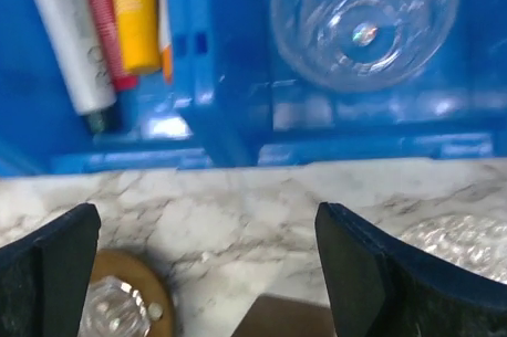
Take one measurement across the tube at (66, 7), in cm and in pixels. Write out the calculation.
True span ≈ 3.4 cm
Edge pixels: (41, 17), (86, 0)
Span in pixels = √((86 - 41)² + (17 - 0)²) = 48 px
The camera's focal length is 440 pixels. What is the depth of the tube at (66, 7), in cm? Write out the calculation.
Distance from the camera = focal length · true span / span in pixels = 440 · 3.4 / 48 = 31.2 cm
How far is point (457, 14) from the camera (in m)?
0.265
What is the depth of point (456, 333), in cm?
6.2
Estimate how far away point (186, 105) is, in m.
0.213
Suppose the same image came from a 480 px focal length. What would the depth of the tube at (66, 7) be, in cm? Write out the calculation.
Distance from the camera = focal length · true span / span in pixels = 480 · 3.4 / 48 = 34.0 cm
